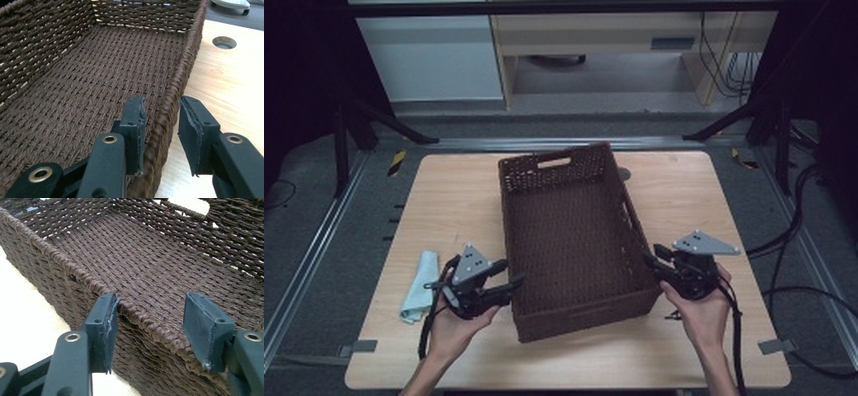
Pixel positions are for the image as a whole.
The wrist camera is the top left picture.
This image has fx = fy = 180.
Question: Could you work out the distance between the point at (81,172) and the basket at (74,70)? Round it.
Answer: About 29 cm.

Question: the depth at the point at (4,47)? Round it.
Answer: About 26 cm.

Question: Between the basket at (74,70) and the point at (81,172), which is nearer the lens?
Answer: The point at (81,172).

Question: Where along the depth axis is the point at (128,17), counting from the camera? Round it.
Answer: About 39 cm.

Question: Estimate depth: the point at (11,44). Round it.
Answer: About 27 cm.

